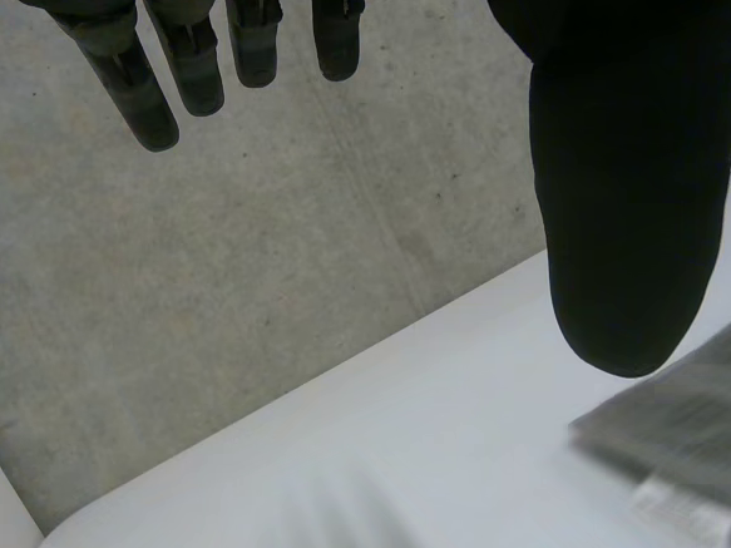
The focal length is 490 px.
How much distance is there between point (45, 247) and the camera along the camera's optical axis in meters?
0.593

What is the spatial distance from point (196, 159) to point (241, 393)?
12.51 inches

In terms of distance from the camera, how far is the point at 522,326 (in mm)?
534

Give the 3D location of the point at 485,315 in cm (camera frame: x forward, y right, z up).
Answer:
(61.6, 14.9, -5.1)

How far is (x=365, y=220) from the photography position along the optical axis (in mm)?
708

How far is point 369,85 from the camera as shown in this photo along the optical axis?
70.2 cm

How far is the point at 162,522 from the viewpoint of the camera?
0.479m

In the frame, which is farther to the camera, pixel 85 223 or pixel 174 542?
pixel 85 223

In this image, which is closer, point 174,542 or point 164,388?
point 174,542

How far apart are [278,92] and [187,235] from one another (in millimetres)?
231

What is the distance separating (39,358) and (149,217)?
21.8 cm

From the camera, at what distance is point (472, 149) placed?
0.751 m

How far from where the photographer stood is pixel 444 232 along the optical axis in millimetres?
743

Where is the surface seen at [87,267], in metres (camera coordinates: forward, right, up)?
(0.607, -0.350, 0.008)

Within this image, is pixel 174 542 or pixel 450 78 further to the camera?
pixel 450 78

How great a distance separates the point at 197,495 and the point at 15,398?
281mm

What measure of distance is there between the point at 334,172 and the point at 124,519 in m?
0.492

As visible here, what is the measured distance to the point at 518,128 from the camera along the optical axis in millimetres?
773

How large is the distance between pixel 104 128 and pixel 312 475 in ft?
1.607

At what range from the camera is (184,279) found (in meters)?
0.641

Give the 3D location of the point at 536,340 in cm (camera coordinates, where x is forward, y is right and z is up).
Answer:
(48.5, 16.6, -6.5)
